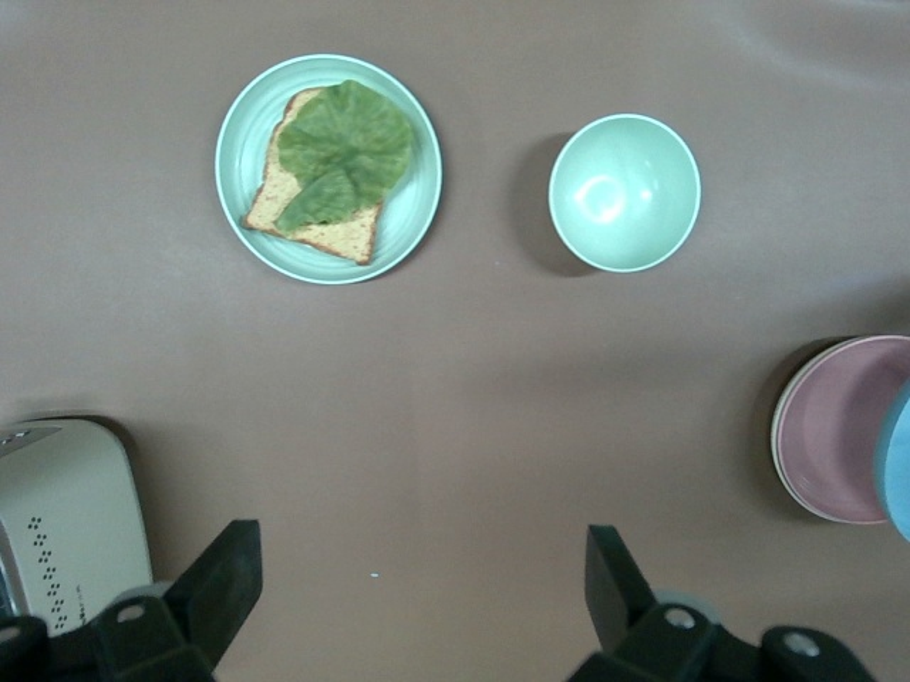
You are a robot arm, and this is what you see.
Determine the physical width of the blue plate at (253, 114).
20.1 cm
